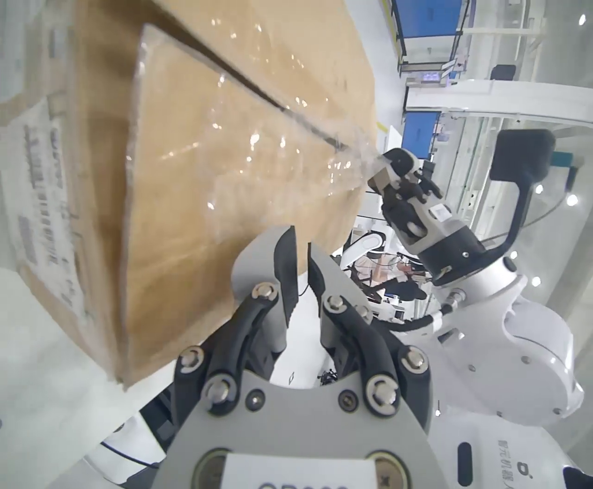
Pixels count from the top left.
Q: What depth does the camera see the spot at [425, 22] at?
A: 3196 mm
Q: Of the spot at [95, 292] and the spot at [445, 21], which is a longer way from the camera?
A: the spot at [445, 21]
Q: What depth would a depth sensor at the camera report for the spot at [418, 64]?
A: 4343 mm
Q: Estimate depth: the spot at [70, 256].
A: 76 mm
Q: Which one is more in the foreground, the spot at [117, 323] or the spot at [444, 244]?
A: the spot at [117, 323]
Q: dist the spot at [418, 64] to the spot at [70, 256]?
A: 6200 mm
